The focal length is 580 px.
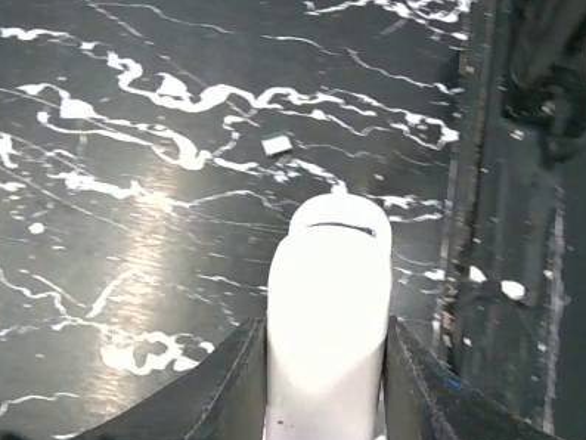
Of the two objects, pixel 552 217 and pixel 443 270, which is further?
pixel 552 217

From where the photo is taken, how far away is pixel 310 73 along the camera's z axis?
41.3 centimetres

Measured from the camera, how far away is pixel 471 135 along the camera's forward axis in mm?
422

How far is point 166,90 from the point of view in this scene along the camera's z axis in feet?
1.285

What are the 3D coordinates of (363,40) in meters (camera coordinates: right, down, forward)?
(0.052, -0.130, 0.429)

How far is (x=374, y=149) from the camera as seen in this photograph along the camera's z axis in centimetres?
40.4

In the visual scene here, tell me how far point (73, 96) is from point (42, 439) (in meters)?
0.208

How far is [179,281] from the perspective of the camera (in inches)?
14.03

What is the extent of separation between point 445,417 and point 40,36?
0.387 m

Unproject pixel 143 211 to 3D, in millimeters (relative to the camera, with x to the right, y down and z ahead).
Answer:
(-92, -4, 366)

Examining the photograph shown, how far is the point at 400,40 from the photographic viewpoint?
43.4cm

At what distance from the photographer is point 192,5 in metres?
0.414

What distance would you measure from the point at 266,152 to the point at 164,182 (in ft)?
0.226

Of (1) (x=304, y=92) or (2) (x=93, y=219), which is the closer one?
(2) (x=93, y=219)

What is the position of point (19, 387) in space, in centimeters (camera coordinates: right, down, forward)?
(-15.2, 9.4, 32.5)

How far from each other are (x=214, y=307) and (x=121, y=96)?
15.0cm

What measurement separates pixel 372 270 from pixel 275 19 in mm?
330

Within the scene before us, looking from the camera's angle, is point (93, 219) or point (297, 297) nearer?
point (297, 297)

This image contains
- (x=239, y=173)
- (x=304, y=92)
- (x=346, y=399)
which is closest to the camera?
(x=346, y=399)

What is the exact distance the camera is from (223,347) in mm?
119

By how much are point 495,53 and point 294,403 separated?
0.388 metres

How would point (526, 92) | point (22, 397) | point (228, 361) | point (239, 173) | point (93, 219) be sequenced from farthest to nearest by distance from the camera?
point (526, 92) > point (239, 173) > point (93, 219) > point (22, 397) > point (228, 361)

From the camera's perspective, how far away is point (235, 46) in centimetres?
41.0
